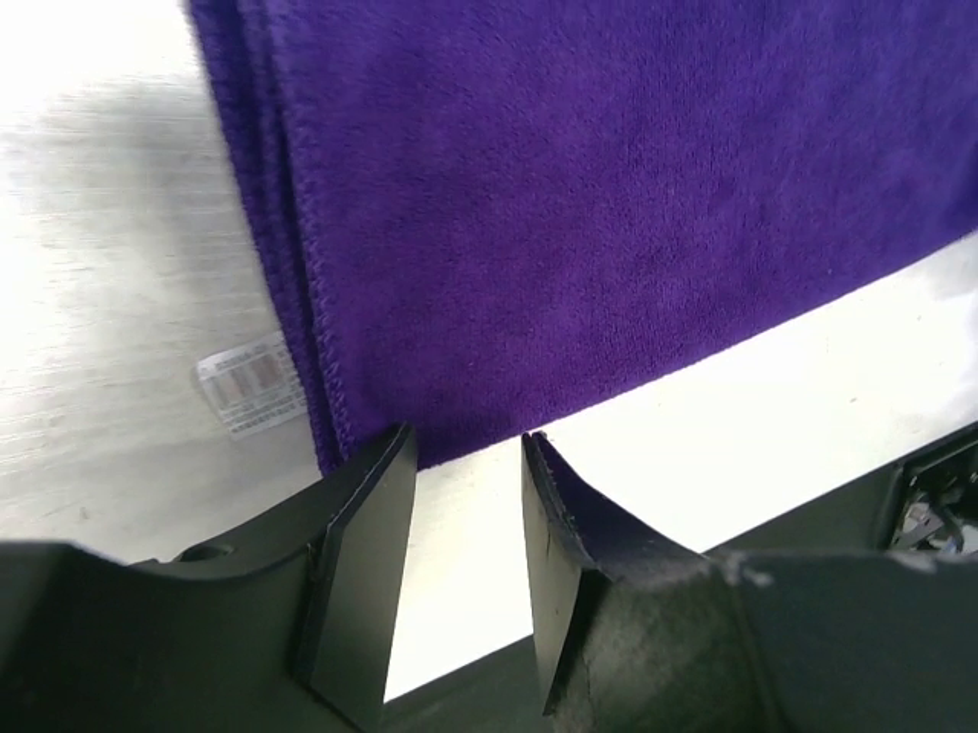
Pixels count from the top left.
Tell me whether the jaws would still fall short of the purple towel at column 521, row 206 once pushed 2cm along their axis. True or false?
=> True.
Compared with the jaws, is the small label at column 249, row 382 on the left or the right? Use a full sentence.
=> To center on the small label at column 249, row 382, the arm must translate left.
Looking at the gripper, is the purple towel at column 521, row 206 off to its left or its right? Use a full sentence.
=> Compared with the jaws, the purple towel at column 521, row 206 is off to the right.
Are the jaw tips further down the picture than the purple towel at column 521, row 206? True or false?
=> True.
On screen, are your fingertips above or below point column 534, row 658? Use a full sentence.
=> The fingertips appear above point column 534, row 658 in the image.
